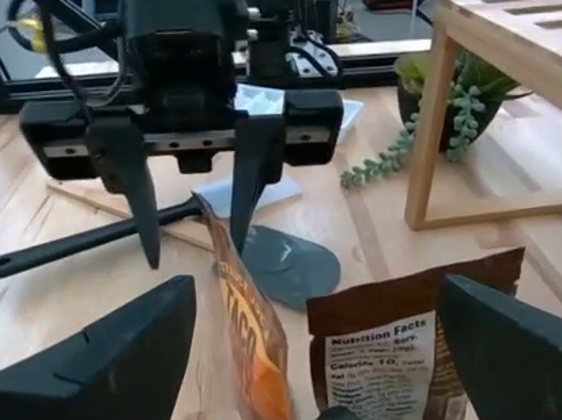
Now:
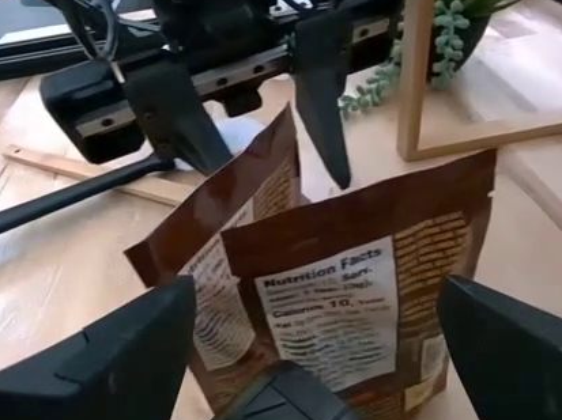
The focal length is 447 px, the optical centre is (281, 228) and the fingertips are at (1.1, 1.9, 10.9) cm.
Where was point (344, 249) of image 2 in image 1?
[398, 318]
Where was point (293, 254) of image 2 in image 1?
[359, 320]
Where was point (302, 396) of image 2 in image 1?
out of view
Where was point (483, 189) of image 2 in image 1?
[511, 279]
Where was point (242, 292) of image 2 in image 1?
[312, 348]
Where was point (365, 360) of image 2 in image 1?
[398, 412]
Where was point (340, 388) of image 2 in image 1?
out of view
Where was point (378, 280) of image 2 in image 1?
[421, 346]
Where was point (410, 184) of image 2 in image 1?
[452, 272]
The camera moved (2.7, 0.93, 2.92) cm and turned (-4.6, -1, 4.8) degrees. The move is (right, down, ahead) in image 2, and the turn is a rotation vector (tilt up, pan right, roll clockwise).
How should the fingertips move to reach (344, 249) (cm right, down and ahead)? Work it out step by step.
Same point in image 1: (398, 318)
Lens distortion: small
Without the rotation = (398, 318) rotated by (4.6, 1, -4.8) degrees = (411, 271)
Parallax in x = 411 - 344 = 67 px
Pixels from centre = 411 - 281 = 130 px
Depth = (focal length * move right - pixels from centre * move ahead) / parallax = (447 * 2.7 - 130 * 2.92) / 67 = (1206.9 - 379.6) / 67 = 827.3 / 67 = 12.3 cm
Right of the camera = (x - centre x) * depth / focal length = (344 - 281) * 12.3 / 447 = 1.7 cm
Down from the camera = (y - centre y) * depth / focal length = (249 - 228) * 12.3 / 447 = 0.6 cm
Offset = (right, down, depth) - fingertips = (1.7, 0.6, 12.3) - (1.1, 1.9, 10.9) = (0.6, -1.3, 1.4) cm
Would the fingertips close on that exact spot? no
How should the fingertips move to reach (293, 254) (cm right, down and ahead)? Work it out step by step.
Same point in image 1: (359, 320)
Lens distortion: small
Without the rotation = (359, 320) rotated by (4.6, 1, -4.8) degrees = (372, 276)
Parallax in x = 372 - 293 = 79 px
Pixels from centre = 372 - 281 = 91 px
Depth = (focal length * move right - pixels from centre * move ahead) / parallax = (447 * 2.7 - 91 * 2.92) / 79 = (1206.9 - 265.72) / 79 = 941.18 / 79 = 11.9 cm
Right of the camera = (x - centre x) * depth / focal length = (293 - 281) * 11.9 / 447 = 0.3 cm
Down from the camera = (y - centre y) * depth / focal length = (254 - 228) * 11.9 / 447 = 0.7 cm
Offset = (right, down, depth) - fingertips = (0.3, 0.7, 11.9) - (1.1, 1.9, 10.9) = (-0.8, -1.2, 1.0) cm
Would the fingertips close on that exact spot? maybe
